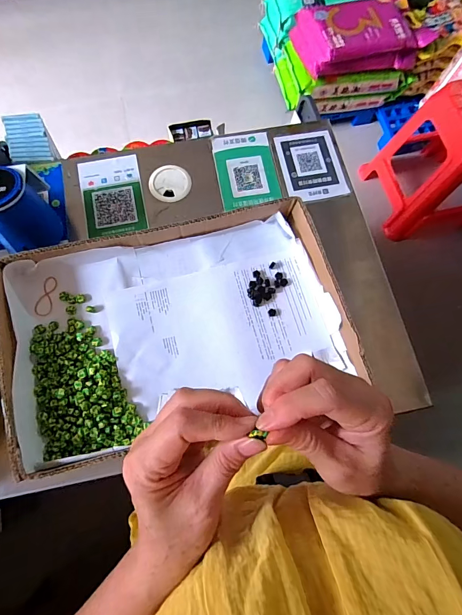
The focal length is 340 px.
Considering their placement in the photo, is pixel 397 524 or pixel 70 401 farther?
pixel 70 401

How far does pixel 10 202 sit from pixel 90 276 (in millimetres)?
135

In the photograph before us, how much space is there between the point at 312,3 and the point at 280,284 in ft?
5.016

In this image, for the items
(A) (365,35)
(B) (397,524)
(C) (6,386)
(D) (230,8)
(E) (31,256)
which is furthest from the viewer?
(D) (230,8)

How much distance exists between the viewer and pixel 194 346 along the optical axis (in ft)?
1.567

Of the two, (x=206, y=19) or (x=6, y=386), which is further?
(x=206, y=19)

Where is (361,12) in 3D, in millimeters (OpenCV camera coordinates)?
(515, -1171, 1349)

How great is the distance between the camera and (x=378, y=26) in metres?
1.319

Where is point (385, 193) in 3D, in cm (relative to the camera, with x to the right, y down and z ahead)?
(66.1, -49.5, 149.1)

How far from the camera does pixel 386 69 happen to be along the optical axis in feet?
4.648

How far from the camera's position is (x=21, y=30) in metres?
1.695

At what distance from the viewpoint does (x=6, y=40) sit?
166.9 centimetres

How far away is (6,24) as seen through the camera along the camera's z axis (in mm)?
1690

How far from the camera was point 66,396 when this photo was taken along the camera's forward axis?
42.1 centimetres

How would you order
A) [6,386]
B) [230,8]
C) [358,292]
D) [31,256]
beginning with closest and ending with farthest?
[6,386]
[31,256]
[358,292]
[230,8]

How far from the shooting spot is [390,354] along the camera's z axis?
51.8 cm

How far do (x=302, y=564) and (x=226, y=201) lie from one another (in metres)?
0.476

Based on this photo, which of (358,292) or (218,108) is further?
(218,108)

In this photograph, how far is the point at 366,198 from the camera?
1.606 m

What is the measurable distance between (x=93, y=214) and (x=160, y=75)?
59.16 inches

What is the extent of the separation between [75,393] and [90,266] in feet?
0.594

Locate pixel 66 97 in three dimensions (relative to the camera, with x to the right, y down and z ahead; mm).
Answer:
(-773, -992, 1530)

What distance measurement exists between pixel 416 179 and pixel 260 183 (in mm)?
1262
